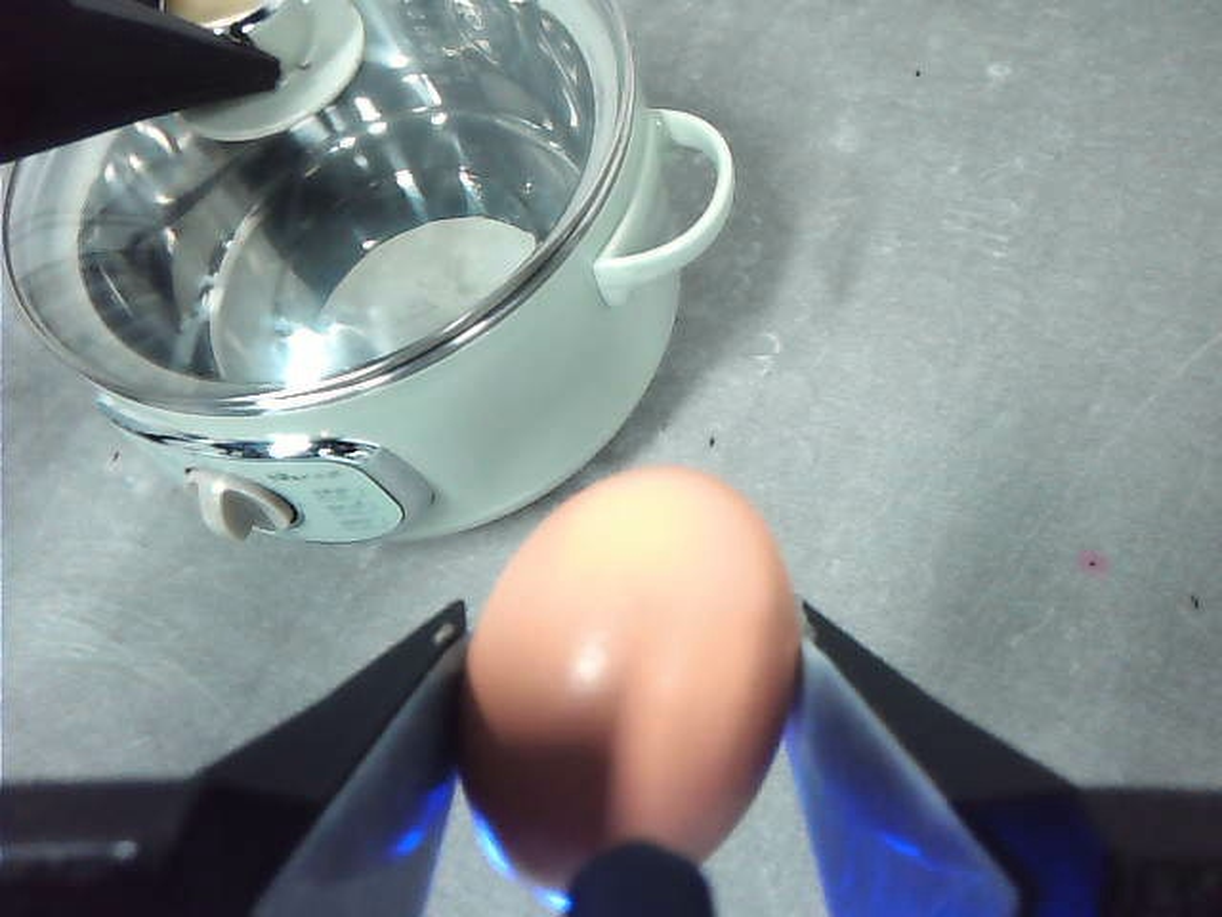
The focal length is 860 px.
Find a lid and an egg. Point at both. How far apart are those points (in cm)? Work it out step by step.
Lid: at (308, 262), depth ≈ 41.9 cm
Egg: at (631, 682), depth ≈ 10.2 cm
Difference across the image ≈ 19.6 cm
Depth difference = 41.9 − 10.2 = 31.7 cm
Total distance = √(difference across the image² + depth difference²) = √(19.6² + 31.7²) = 37.3 cm
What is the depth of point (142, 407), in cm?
28.3
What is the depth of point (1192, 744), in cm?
31.0
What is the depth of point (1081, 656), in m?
0.328
